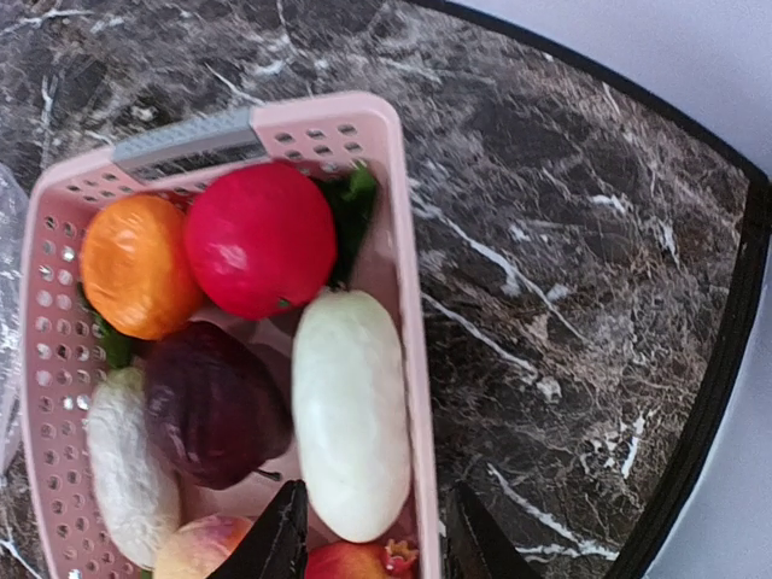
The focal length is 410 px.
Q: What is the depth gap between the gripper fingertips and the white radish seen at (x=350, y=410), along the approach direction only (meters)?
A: 0.07 m along the approach axis.
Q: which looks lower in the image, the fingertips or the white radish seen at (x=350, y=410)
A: The fingertips are lower in the image.
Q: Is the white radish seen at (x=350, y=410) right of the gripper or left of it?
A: It's left for the white radish seen at (x=350, y=410).
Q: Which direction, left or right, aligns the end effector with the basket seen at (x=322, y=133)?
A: Should be left.
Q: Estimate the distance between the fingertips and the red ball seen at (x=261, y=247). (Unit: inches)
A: It's 5 in.
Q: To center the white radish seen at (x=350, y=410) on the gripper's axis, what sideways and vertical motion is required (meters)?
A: Shift 0.01 m left and 0.04 m down.
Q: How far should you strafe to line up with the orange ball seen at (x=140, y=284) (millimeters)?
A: Looks like 120 mm left.
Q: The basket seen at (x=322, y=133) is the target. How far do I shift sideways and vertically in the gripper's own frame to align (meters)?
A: Shift 0.02 m left and 0.07 m up.
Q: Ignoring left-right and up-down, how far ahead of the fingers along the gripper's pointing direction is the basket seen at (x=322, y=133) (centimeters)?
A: The basket seen at (x=322, y=133) is 13 cm ahead.
